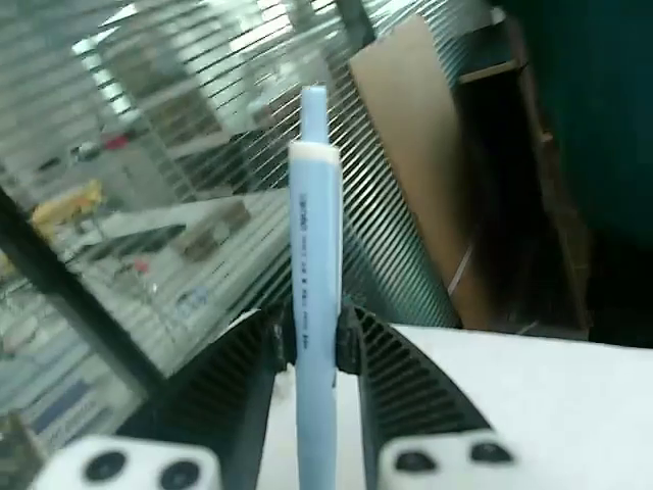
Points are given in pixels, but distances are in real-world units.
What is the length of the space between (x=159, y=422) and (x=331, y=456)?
0.070 m

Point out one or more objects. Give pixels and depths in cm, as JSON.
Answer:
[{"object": "light blue pen", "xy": [311, 246], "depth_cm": 12.7}]

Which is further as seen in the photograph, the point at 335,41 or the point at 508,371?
the point at 335,41

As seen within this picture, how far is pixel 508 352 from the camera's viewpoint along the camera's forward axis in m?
0.501

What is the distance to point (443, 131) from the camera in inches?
60.29

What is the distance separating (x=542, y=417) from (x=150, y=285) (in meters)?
0.590

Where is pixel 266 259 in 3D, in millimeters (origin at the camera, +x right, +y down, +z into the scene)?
(-141, 29, 938)

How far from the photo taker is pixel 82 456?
0.245 ft

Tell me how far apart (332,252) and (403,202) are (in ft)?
3.975

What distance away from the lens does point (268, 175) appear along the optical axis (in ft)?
3.154

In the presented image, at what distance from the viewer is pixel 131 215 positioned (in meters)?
0.733

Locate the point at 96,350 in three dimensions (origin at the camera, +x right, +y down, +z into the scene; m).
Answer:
(-0.347, 0.152, 0.669)

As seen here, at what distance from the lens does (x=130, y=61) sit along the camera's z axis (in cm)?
75.1

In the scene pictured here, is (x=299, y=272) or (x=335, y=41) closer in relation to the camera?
(x=299, y=272)

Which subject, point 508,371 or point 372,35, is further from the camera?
point 372,35

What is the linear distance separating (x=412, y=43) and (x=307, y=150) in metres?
1.433

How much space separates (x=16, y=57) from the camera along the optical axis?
2.058 feet

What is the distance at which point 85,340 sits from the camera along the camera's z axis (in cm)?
65.6
